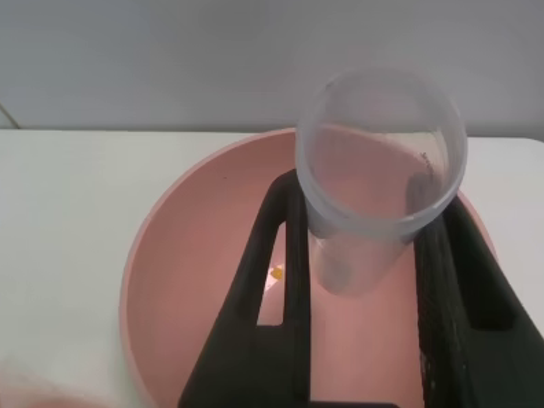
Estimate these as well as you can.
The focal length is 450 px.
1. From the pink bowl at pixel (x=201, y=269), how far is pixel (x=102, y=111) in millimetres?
156 millimetres
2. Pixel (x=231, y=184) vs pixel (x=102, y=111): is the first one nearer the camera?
Yep
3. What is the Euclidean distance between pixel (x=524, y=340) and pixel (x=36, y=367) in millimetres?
244 millimetres
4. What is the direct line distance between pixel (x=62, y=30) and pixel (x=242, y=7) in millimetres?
104 millimetres
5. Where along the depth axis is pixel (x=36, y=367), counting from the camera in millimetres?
242 millimetres
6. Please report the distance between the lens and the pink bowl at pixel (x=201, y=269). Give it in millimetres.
222 millimetres
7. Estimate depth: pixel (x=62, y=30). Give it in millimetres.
262 millimetres
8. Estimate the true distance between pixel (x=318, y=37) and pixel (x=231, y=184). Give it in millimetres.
98 millimetres
